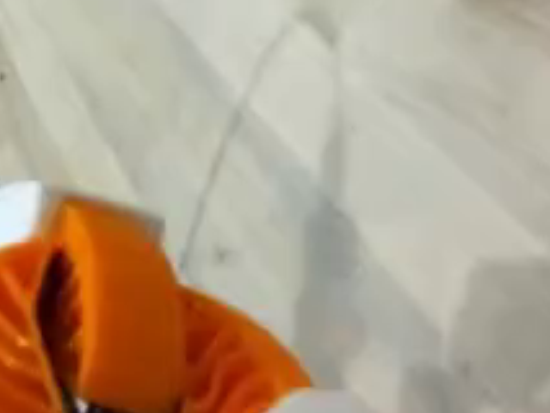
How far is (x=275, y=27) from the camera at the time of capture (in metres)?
0.430

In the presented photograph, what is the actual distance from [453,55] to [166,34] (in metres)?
0.214

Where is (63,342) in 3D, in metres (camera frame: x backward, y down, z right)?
(-0.168, 0.025, -0.038)

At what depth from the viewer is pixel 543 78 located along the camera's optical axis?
0.309 meters

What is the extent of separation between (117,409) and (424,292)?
190mm

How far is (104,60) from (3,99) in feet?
0.617

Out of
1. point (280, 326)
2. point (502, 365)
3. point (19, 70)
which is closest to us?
point (502, 365)

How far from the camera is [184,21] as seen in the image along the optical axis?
49.8 cm

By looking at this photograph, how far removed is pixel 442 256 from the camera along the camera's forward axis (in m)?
0.332

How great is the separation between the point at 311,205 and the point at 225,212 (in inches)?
2.49

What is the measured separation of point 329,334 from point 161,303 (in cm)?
20.6

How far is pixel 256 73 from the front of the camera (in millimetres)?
436

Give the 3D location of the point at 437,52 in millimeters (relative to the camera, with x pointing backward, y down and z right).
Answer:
(-347, -53, 54)

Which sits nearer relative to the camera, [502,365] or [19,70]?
[502,365]

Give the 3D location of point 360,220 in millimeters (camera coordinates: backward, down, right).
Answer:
(-368, 6, 30)

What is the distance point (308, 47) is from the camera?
0.408 metres

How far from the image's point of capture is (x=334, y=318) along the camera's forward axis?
1.217 feet

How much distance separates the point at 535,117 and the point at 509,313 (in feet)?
0.197

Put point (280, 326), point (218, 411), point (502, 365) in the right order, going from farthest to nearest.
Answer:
point (280, 326), point (502, 365), point (218, 411)

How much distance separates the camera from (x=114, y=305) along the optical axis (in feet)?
0.557

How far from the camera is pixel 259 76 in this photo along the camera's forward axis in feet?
1.424
